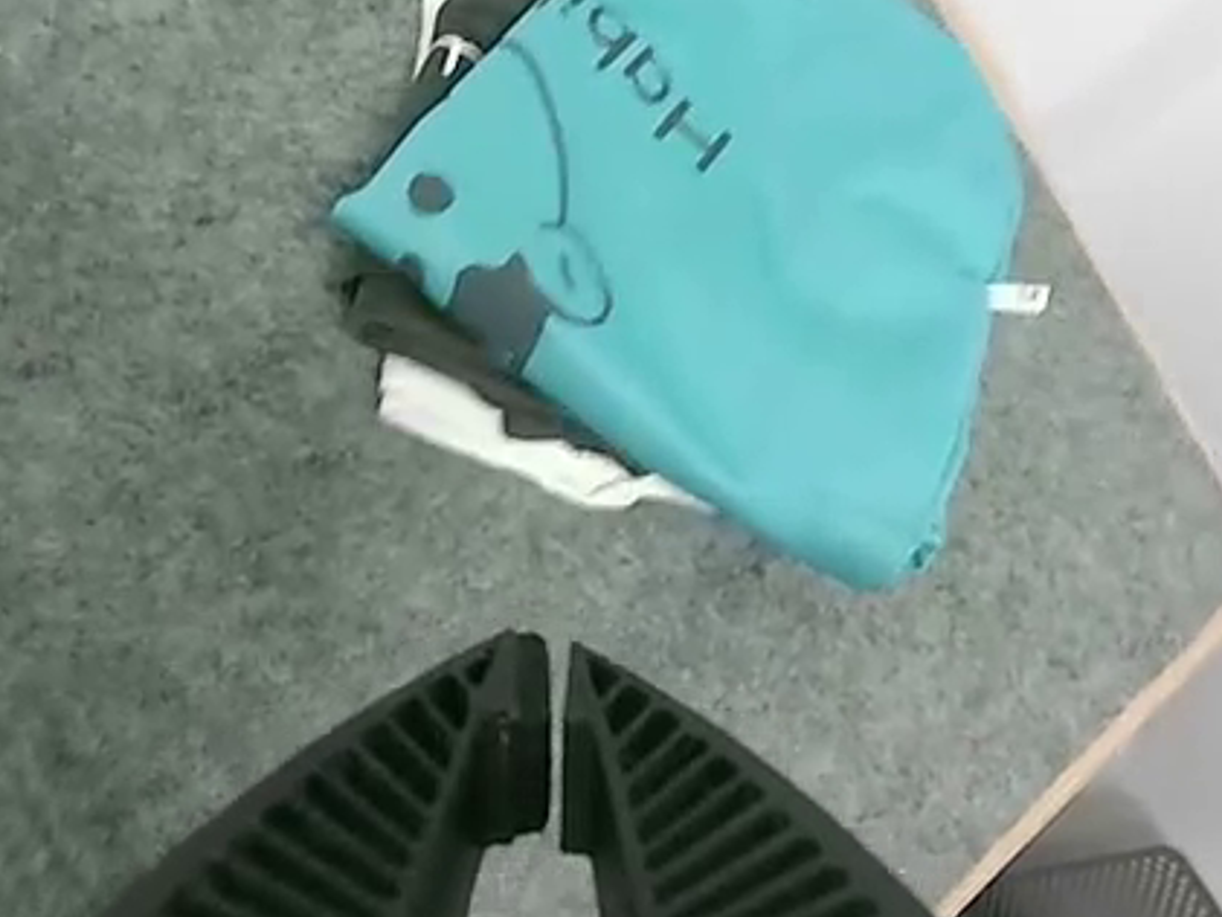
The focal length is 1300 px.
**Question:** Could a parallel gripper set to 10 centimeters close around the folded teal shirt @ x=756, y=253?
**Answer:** no

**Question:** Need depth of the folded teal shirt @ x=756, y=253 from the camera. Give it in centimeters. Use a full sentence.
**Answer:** The folded teal shirt @ x=756, y=253 appears at a camera distance of 31.0 centimeters.

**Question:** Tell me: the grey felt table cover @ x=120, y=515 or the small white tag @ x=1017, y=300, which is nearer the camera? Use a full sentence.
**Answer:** Between the grey felt table cover @ x=120, y=515 and the small white tag @ x=1017, y=300, the one closer to the camera is the grey felt table cover.

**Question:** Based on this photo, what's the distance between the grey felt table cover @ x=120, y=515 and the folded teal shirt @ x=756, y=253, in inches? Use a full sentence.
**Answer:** distance from the grey felt table cover @ x=120, y=515 to the folded teal shirt @ x=756, y=253 is roughly 6.0 inches

